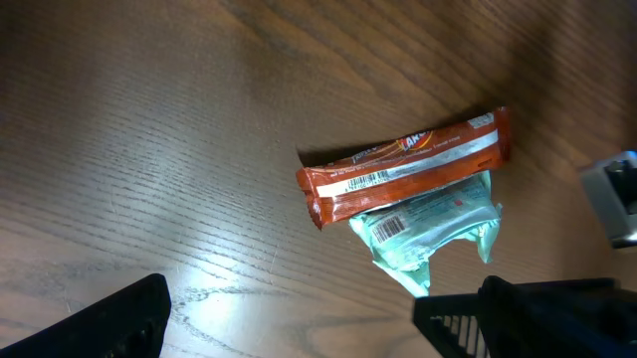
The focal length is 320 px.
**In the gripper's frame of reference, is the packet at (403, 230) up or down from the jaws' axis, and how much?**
Down by 7.0 cm.

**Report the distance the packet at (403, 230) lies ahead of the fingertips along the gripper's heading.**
13.3 cm.

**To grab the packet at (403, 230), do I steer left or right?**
Right.

